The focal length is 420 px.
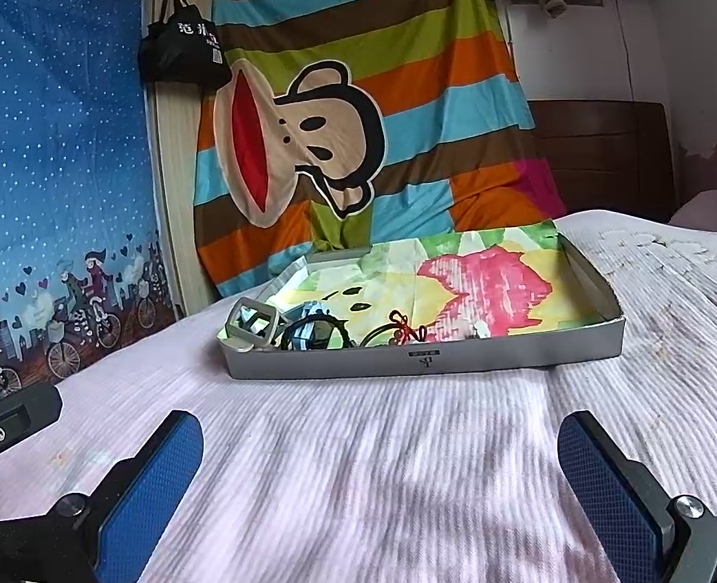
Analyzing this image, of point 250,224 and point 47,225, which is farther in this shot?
point 250,224

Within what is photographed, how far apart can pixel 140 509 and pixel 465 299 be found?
1.327ft

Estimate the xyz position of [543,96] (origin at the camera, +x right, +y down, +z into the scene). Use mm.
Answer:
(762, -812, 1502)

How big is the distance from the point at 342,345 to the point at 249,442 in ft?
0.42

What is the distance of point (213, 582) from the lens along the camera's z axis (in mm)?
156

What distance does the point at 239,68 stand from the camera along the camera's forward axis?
1.49m

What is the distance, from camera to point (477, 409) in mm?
258

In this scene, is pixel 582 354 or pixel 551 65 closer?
pixel 582 354

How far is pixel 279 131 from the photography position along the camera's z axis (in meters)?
1.50

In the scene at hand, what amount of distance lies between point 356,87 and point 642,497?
174.7cm

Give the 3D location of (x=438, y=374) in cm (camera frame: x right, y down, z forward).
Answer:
(6.3, 6.5, 32.3)

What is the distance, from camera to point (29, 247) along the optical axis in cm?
76.2

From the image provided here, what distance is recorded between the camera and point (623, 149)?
1.42 metres

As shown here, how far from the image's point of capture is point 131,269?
1.09 m

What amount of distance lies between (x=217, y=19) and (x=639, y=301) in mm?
1858

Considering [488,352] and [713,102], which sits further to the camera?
[713,102]

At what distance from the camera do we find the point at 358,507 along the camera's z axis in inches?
8.15
